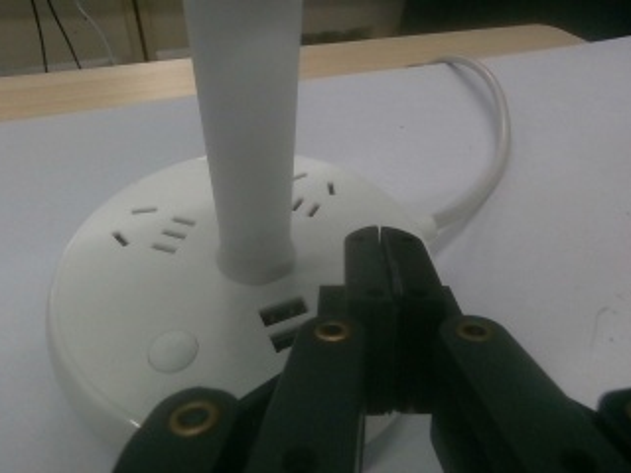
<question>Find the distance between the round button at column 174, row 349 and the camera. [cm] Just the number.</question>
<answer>10.9</answer>
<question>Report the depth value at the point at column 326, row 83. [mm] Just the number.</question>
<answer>284</answer>
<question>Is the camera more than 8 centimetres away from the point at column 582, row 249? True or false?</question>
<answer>true</answer>
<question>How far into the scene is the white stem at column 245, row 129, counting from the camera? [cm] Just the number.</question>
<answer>9.3</answer>
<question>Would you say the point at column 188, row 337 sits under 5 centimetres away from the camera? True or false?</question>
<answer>false</answer>
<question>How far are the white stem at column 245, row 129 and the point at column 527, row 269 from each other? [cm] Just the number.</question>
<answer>14.0</answer>
